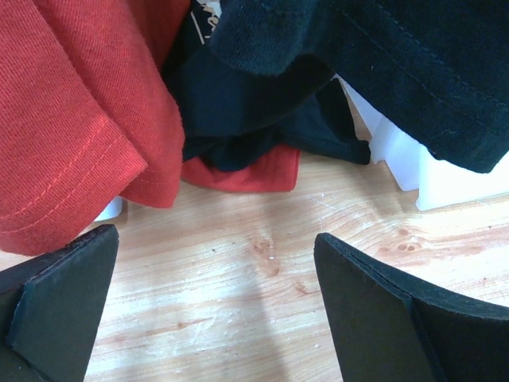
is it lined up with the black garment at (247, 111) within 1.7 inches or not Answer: Yes
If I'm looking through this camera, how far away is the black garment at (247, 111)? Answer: About 6.9 inches
